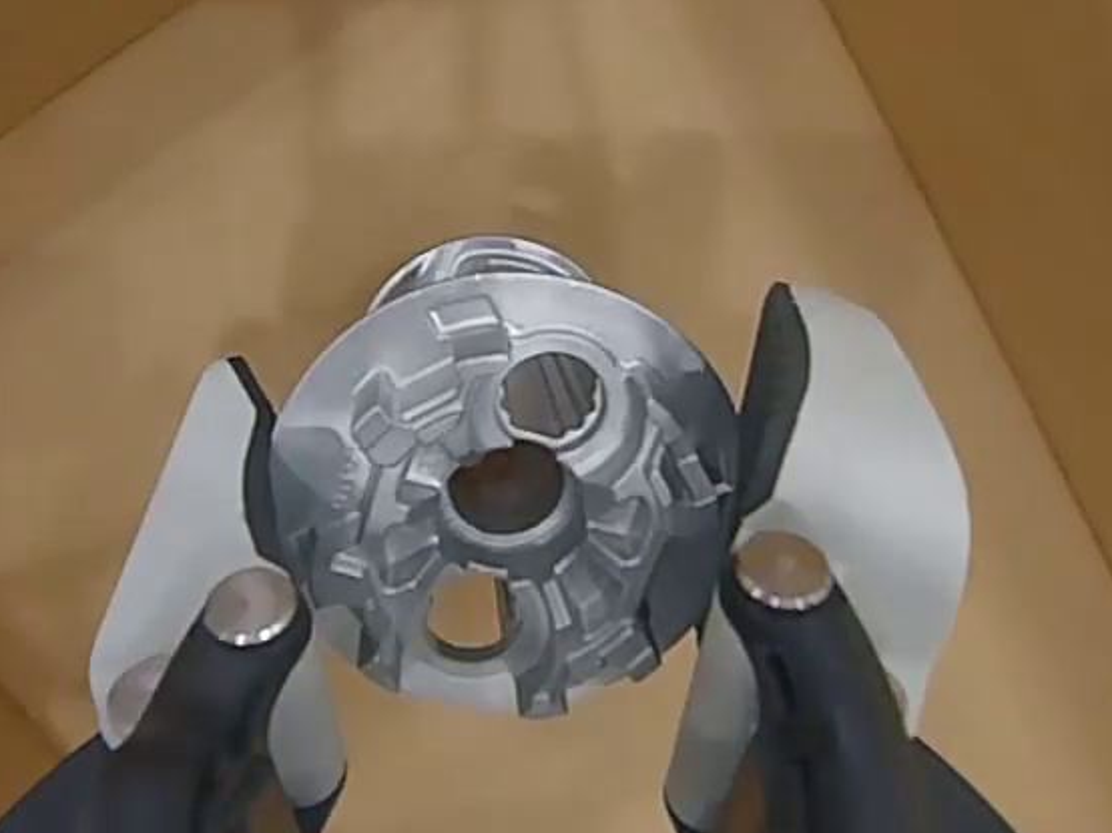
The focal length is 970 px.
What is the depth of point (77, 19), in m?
0.134
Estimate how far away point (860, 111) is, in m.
0.171
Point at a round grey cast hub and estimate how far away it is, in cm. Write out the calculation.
Position in the image: (506, 526)
Opposite edges: (350, 658), (665, 321)
Apparent size = sqrt((665 - 350)^2 + (658 - 321)^2) = 461 px
True size ≈ 5.4 cm
Distance from the camera = focal length * true size / apparent size = 970 * 5.4 / 461 = 11.4 cm
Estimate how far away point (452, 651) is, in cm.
11.6
